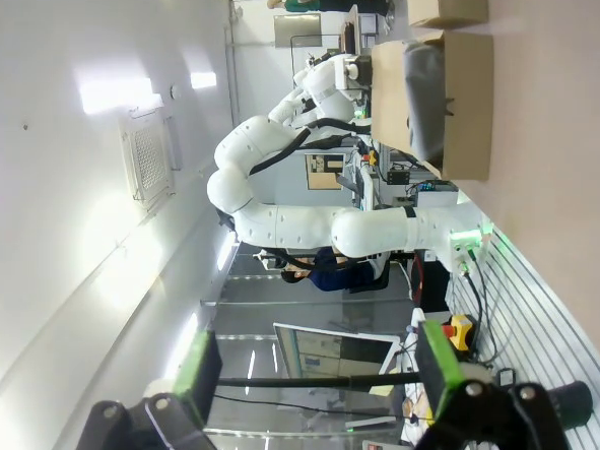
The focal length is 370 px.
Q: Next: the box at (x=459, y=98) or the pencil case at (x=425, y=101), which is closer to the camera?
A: The box
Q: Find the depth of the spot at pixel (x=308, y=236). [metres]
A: Approximately 0.87 meters
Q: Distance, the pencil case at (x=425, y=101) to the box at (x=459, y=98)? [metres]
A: Approximately 0.09 meters
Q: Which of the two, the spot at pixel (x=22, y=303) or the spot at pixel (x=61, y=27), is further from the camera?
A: The spot at pixel (x=61, y=27)
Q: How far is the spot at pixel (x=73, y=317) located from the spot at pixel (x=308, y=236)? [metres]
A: Approximately 1.73 meters
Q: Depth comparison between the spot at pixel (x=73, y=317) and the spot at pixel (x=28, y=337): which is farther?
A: The spot at pixel (x=73, y=317)
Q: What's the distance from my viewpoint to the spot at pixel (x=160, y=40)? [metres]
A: Approximately 3.03 meters
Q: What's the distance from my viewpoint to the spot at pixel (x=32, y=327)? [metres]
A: Approximately 1.47 meters
